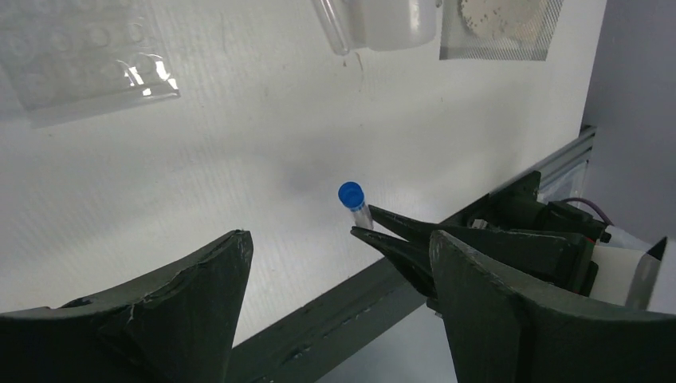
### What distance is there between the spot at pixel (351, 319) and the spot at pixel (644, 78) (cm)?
62

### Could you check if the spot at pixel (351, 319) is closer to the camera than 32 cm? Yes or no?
no

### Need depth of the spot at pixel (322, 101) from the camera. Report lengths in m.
0.30

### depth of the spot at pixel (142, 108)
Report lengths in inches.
9

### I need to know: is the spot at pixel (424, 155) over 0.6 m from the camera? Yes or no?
no

